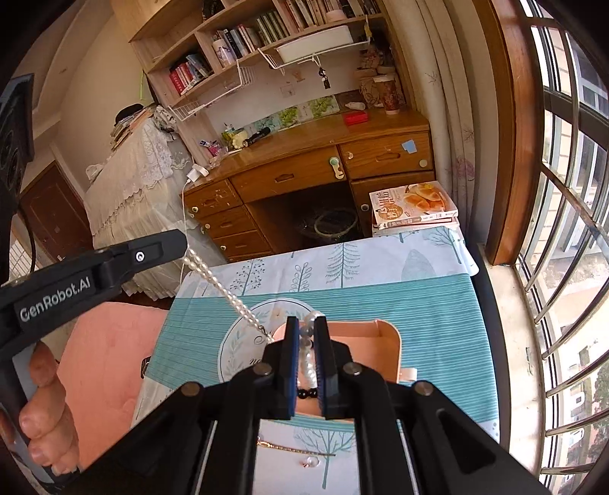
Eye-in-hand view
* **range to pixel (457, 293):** 30.0 cm
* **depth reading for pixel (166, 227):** 113.2 cm
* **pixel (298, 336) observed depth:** 10.2 cm
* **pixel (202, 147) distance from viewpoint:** 118.5 cm
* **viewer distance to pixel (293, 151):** 80.8 cm
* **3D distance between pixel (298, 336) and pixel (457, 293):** 30.8 cm
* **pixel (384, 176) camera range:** 80.1 cm
